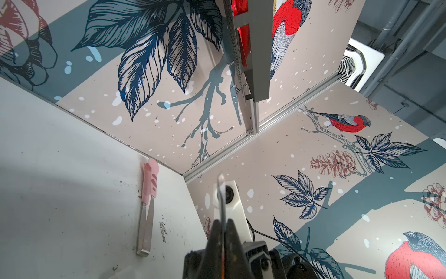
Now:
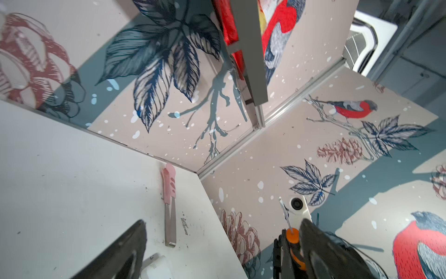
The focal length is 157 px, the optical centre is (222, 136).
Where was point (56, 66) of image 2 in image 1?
[20, 15]
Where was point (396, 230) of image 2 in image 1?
[388, 250]
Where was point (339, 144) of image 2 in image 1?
[332, 156]
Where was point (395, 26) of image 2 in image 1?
[382, 55]
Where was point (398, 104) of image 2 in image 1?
[390, 122]
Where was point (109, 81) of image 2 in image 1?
[89, 49]
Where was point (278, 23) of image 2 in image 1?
[282, 23]
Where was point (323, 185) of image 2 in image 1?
[316, 197]
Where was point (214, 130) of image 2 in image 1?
[206, 130]
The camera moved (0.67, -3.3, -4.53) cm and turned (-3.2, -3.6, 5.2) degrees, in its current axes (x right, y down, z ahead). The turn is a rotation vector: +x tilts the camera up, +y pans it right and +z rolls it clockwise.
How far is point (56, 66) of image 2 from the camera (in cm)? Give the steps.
Same point in image 1: (20, 15)
Lens distortion: small, but non-square pixels can throw off triangulation
Estimated depth ≈ 27.8 cm
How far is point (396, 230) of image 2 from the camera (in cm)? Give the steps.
Same point in image 1: (388, 250)
Lens distortion: small, but non-square pixels can throw off triangulation
Estimated depth ≈ 54.5 cm
